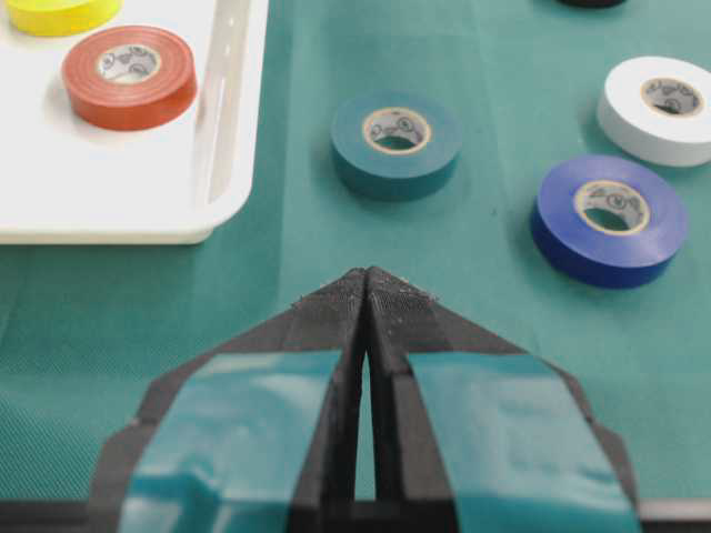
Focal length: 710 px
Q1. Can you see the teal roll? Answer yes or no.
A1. Yes

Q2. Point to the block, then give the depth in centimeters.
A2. I can't find the block in this picture.

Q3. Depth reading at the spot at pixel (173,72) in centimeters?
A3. 36.1cm

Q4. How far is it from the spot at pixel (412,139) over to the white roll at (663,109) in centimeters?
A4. 14.1cm

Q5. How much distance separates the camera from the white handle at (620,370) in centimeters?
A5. I can't tell, because I don't see any white handle.

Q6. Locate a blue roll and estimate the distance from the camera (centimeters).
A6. (608,220), 32.9cm

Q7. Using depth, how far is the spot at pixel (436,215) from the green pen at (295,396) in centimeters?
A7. This photo doesn't show any green pen.

